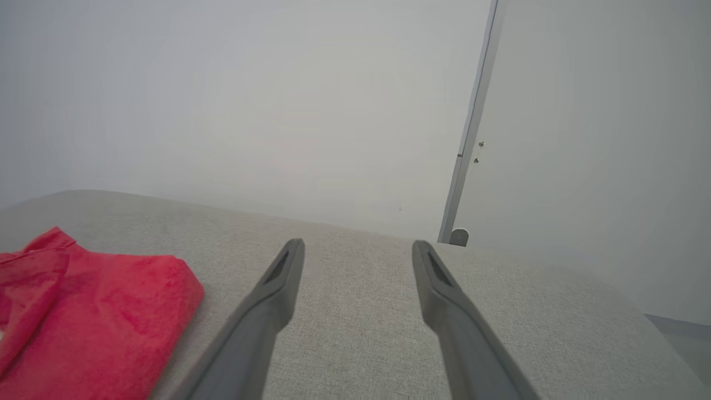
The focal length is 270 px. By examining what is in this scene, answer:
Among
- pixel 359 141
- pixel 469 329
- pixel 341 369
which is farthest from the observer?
pixel 359 141

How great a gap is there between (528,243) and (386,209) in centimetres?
36.4

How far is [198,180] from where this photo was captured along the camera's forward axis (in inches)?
24.20

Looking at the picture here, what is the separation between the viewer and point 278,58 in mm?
489

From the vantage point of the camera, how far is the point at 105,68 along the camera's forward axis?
0.535 metres

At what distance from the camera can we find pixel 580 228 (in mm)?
614

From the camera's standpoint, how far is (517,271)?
376 mm

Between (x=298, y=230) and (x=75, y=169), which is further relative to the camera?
(x=75, y=169)

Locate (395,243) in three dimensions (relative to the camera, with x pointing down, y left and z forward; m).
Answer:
(0.067, -0.061, 0.408)

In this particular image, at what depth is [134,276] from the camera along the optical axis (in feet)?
0.804

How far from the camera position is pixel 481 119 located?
544 mm

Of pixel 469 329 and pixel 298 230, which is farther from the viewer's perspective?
pixel 298 230

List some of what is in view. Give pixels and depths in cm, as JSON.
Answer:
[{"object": "garment", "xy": [94, 311], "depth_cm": 22.2}]

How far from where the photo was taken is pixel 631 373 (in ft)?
0.801

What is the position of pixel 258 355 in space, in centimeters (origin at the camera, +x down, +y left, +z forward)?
(3.9, 2.4, 6.7)

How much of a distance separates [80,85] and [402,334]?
31.06 inches

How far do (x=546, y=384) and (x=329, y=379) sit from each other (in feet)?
0.624

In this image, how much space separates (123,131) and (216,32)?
322mm
